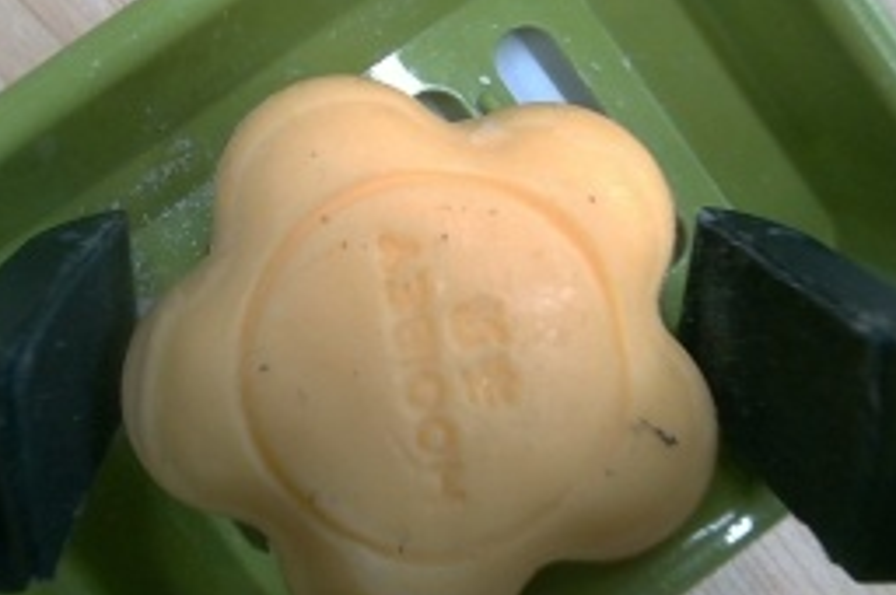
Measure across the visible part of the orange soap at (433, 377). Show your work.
True size ≈ 5.8 cm
Endpoints: (137, 333), (715, 420)
Apparent size = √((715 - 137)² + (420 - 333)²) = 585 px
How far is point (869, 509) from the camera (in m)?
0.069
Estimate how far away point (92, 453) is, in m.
0.080
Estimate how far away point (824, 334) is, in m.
0.073
